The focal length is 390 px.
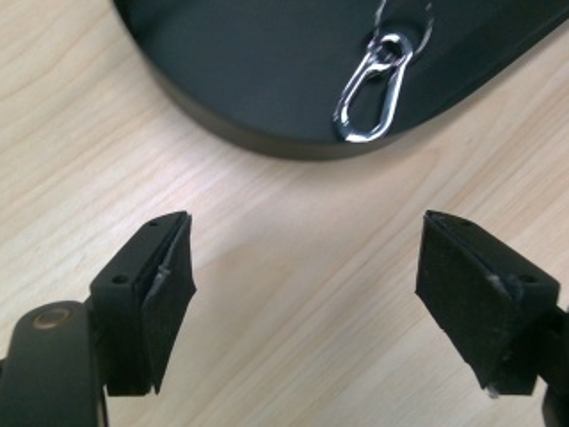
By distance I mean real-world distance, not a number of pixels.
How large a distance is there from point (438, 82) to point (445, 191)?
4.7 centimetres

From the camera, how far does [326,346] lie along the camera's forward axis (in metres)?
0.15

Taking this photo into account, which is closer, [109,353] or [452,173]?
[109,353]

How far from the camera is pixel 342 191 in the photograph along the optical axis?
0.520 ft

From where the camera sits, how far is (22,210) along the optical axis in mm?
142

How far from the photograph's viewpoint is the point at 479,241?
8.3cm

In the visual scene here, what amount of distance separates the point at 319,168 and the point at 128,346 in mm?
109

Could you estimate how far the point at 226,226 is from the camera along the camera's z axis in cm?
15.1

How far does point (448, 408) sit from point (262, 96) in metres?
0.15

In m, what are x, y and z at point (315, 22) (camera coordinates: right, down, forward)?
(0.013, -0.081, 0.163)

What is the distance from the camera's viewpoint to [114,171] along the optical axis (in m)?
0.15

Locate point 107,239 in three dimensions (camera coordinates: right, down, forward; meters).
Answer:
(-0.068, 0.010, 0.145)

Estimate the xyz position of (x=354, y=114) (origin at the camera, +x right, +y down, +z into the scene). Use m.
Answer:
(0.029, -0.041, 0.162)

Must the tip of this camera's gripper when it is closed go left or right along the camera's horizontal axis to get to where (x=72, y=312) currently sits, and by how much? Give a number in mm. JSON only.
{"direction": "left", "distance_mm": 41}

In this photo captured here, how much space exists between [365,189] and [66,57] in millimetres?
131

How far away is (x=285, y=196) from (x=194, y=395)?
0.08 meters

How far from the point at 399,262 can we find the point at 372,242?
0.01 m

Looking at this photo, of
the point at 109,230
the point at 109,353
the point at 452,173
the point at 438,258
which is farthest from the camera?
the point at 452,173

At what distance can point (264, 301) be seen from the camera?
0.495 ft

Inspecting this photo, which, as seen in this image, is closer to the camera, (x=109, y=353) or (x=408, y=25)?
(x=109, y=353)

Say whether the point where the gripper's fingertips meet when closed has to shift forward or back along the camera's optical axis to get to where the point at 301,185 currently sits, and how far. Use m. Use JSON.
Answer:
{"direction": "forward", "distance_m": 0.043}

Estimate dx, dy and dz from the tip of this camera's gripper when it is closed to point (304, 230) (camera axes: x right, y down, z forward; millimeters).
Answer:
(3, -1, 41)

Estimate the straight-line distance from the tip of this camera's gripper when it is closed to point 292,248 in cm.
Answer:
4.1

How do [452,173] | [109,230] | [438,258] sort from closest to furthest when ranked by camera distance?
1. [438,258]
2. [109,230]
3. [452,173]

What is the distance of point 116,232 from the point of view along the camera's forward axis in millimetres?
146

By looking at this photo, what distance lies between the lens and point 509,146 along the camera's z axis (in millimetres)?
170
